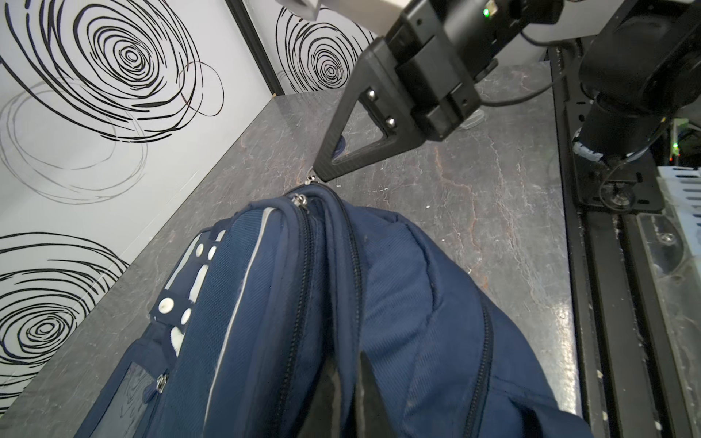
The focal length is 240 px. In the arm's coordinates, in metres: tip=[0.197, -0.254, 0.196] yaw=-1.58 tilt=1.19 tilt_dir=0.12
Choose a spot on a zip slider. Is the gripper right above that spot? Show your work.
Zip slider: pixel (298, 198)
Going straight down, the gripper lands at: (346, 364)
Offset right in the image ≈ -0.018 m
Offset up in the image ≈ 0.068 m
Image right, in the arm's axes = (cos(yaw), sin(yaw)) = (cos(-1.58), sin(-1.58)) = (-0.009, -1.000)
Image up, in the arm's axes = (-sin(yaw), cos(yaw)) = (1.000, -0.009)
Move = offset right * image right + offset up * image up = -0.018 * (-0.009, -1.000) + 0.068 * (1.000, -0.009) = (0.068, 0.017) m
Target = tip + move = (0.197, -0.254) + (0.068, 0.017) = (0.265, -0.237) m
Distance to move = sqrt(0.068^2 + 0.017^2) = 0.070 m
Lined up (within 0.02 m)? 0.070 >= 0.02, so no
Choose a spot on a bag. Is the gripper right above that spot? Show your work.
Bag: pixel (400, 370)
Going straight down, the gripper lands at: (346, 364)
Offset right in the image ≈ 0.019 m
Offset up in the image ≈ -0.001 m
Image right, in the arm's axes = (cos(yaw), sin(yaw)) = (cos(-1.58), sin(-1.58)) = (-0.009, -1.000)
Image up, in the arm's axes = (-sin(yaw), cos(yaw)) = (1.000, -0.009)
Move = offset right * image right + offset up * image up = 0.019 * (-0.009, -1.000) + (-0.001) * (1.000, -0.009) = (-0.001, -0.019) m
Target = tip + move = (0.197, -0.254) + (-0.001, -0.019) = (0.196, -0.273) m
Distance to move = sqrt((-0.001)^2 + (-0.019)^2) = 0.019 m
Lined up (within 0.02 m)? 0.019 < 0.02, so yes
